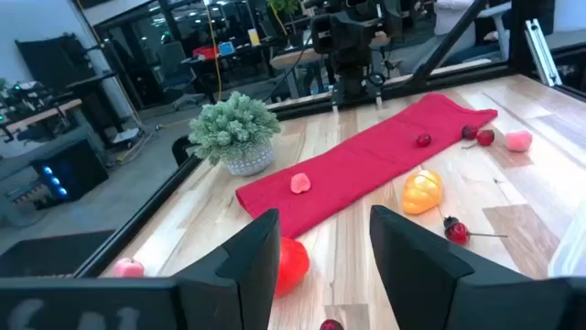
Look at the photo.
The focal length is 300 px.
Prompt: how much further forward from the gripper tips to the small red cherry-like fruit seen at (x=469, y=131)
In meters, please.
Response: About 0.355 meters.

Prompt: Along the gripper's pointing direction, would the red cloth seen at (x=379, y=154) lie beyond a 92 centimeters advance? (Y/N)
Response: N.

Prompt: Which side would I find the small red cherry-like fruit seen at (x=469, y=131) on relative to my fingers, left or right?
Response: Right.

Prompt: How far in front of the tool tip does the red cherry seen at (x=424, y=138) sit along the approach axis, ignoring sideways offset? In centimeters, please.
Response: About 36.2 centimeters.

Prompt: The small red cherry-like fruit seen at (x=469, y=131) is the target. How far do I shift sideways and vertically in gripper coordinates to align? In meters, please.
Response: Right: 0.258 meters; down: 0.048 meters.

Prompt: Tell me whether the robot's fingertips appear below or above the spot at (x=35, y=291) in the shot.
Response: Above.

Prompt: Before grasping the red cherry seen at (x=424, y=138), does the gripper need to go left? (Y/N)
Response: N.

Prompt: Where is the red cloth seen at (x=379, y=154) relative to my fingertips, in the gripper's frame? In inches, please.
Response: Right: 4.9 inches; down: 3.5 inches; forward: 14.4 inches.

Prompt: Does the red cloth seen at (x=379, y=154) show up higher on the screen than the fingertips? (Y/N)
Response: Y.

